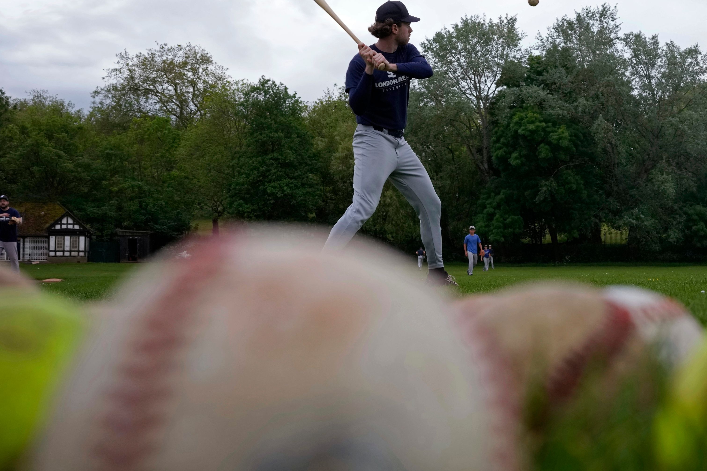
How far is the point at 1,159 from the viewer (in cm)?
4084

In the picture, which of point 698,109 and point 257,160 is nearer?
point 698,109

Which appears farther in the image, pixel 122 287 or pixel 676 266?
pixel 676 266

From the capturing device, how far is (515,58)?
3780 cm

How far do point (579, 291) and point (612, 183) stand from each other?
36.3m

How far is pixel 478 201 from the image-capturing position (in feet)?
127

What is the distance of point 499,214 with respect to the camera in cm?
3663

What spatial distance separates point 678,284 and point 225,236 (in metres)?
9.30

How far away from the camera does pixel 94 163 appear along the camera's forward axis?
44.0 m

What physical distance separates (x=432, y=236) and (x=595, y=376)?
4.91 metres

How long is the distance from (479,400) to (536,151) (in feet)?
120

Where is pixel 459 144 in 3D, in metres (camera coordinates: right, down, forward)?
(6.25, -5.41, 39.54)

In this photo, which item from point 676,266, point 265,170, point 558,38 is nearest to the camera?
point 676,266

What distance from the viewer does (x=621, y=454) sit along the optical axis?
1043 millimetres

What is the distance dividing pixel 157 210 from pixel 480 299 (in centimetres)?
4689

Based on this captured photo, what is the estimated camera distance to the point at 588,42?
34468 millimetres

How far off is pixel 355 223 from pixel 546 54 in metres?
34.3

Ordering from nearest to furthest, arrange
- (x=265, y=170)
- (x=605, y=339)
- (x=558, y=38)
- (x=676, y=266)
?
(x=605, y=339) → (x=676, y=266) → (x=558, y=38) → (x=265, y=170)

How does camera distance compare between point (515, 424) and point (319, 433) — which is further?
point (515, 424)

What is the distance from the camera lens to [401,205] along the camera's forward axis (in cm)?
3795

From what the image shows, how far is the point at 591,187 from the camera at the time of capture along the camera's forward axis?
117ft

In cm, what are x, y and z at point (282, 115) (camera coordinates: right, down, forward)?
(-474, -802, 4515)

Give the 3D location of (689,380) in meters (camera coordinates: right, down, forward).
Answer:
(0.55, 0.23, 1.07)
